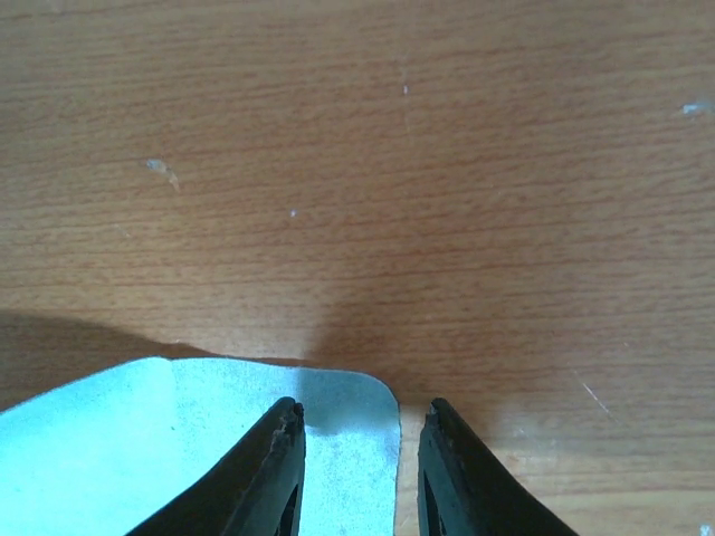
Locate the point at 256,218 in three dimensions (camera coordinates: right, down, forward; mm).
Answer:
(-21, -10, 92)

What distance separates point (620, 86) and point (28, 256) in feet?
0.430

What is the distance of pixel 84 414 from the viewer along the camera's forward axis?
0.111 meters

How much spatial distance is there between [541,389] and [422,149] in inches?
2.18

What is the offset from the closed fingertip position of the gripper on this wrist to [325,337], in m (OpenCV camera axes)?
(-0.008, -0.017, 0.000)

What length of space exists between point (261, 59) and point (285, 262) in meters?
0.041

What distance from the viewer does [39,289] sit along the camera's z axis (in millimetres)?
105

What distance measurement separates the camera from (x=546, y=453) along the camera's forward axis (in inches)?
3.71

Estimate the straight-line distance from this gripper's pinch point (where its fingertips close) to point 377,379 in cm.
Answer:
0.8

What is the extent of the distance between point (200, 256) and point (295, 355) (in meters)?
0.030

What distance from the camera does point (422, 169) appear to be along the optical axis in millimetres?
85

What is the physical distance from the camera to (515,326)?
89mm

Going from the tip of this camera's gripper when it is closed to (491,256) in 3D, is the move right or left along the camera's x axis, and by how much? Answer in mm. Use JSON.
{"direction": "right", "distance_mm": 25}

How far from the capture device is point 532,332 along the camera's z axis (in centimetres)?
8.9

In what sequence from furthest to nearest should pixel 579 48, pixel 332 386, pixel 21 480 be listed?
1. pixel 21 480
2. pixel 332 386
3. pixel 579 48

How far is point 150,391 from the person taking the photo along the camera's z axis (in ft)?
0.349

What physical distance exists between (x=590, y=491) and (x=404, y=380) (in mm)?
48

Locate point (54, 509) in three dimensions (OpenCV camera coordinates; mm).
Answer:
(-84, 68, 120)

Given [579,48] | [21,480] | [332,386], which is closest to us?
[579,48]

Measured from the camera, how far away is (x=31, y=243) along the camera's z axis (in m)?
0.102

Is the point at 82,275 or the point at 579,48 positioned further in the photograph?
the point at 82,275

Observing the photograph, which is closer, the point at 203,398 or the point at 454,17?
the point at 454,17

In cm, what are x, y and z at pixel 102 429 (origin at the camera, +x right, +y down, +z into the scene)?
(-6.5, 4.2, 11.1)

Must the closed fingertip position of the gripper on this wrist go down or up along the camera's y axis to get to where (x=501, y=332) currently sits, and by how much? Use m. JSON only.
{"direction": "up", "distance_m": 0.019}

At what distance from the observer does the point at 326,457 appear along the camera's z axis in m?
0.103

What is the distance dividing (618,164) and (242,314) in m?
0.081

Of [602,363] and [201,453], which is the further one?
[201,453]
